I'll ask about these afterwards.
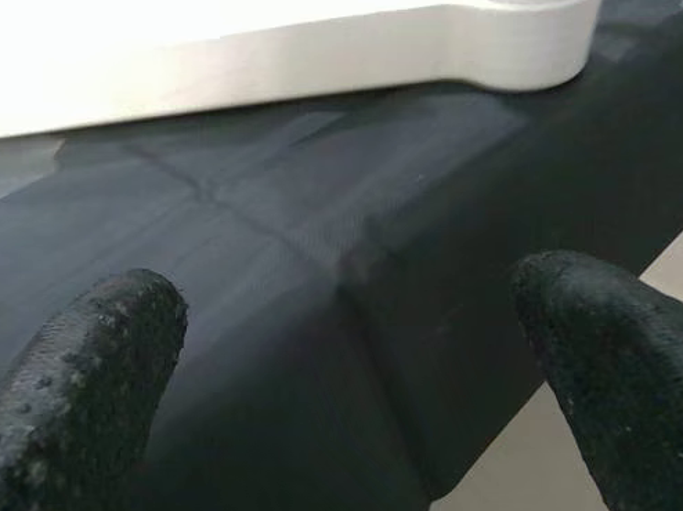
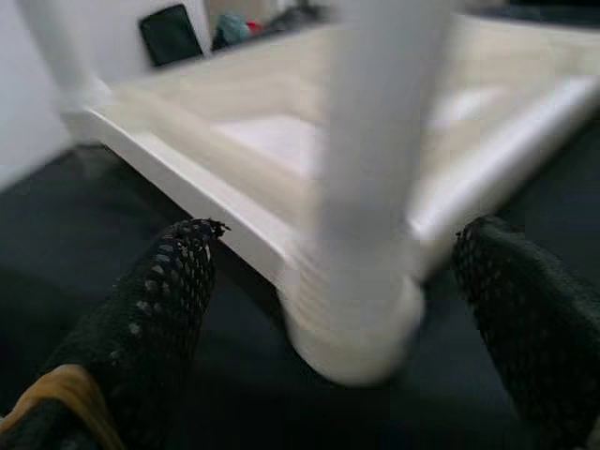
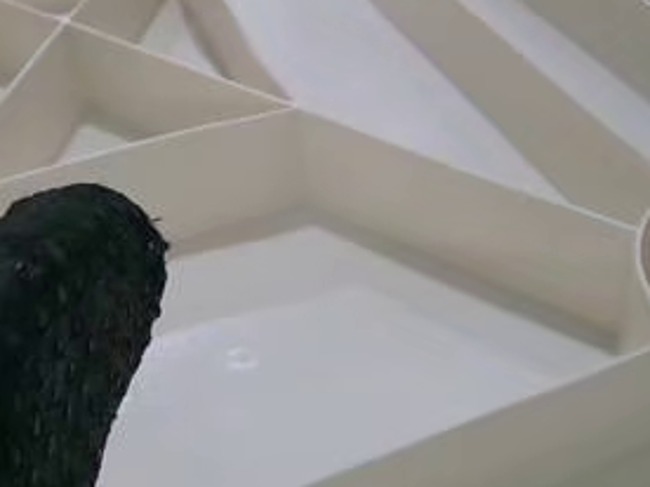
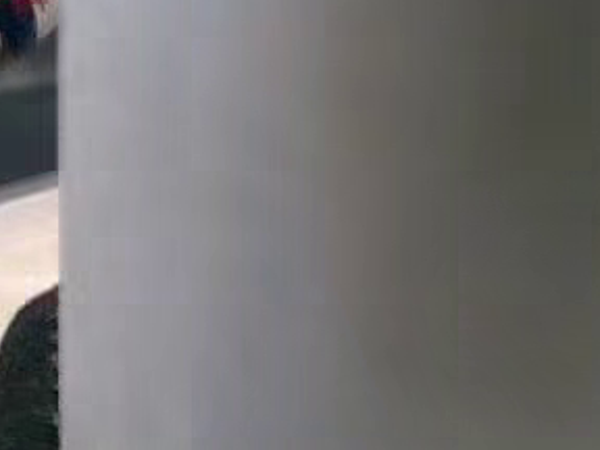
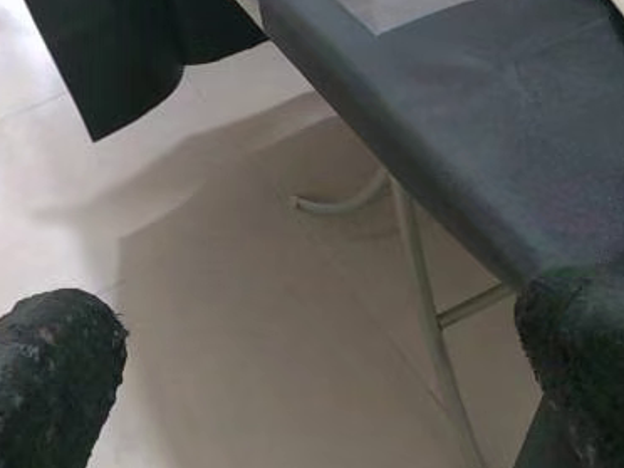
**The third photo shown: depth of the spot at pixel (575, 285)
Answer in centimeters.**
20.9

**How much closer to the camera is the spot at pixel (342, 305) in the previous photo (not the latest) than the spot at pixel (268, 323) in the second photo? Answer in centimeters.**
11.2

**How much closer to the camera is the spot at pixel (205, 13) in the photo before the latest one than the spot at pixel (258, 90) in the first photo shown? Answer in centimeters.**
19.5

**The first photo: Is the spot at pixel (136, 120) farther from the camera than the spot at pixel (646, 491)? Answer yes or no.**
Yes

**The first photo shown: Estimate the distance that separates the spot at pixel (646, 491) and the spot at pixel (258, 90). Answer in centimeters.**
22.0

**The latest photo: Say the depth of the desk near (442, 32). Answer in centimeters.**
30.1

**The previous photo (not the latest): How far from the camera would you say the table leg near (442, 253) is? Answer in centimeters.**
5.8

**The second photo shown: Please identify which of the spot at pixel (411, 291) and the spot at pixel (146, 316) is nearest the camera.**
spot at pixel (146, 316)

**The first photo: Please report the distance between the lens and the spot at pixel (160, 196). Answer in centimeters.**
22.5

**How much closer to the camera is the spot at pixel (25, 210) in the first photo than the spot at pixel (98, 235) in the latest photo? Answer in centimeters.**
86.8

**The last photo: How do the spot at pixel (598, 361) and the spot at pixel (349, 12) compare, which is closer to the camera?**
spot at pixel (598, 361)

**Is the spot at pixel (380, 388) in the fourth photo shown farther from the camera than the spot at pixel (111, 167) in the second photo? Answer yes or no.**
No

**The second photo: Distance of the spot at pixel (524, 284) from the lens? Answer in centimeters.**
7.0

